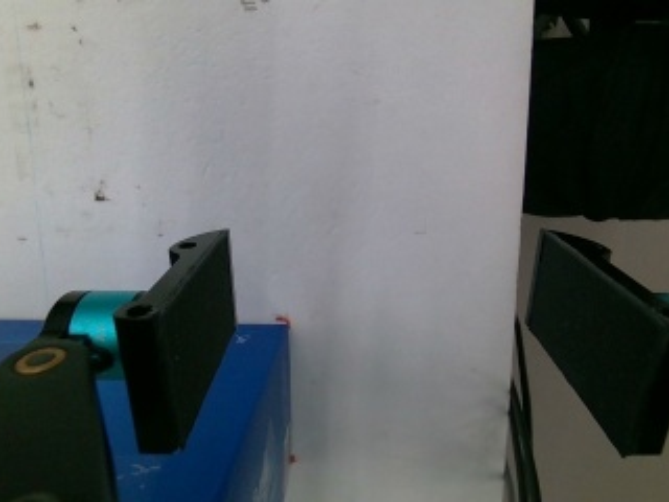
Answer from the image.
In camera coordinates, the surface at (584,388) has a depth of 0.091 metres.
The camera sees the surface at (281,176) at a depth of 0.278 metres.
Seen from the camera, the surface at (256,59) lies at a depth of 0.267 metres.
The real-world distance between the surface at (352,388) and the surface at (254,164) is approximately 0.157 metres.
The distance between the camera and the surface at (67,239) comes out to 0.286 metres.
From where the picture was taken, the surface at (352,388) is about 0.299 metres away.
